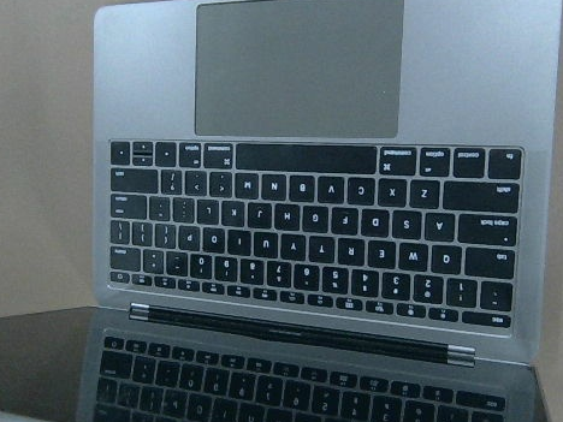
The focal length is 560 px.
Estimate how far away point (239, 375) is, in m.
0.291
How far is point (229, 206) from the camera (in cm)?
36.6
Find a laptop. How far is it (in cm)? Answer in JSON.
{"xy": [321, 162], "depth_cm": 34.3}
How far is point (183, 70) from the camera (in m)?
0.371
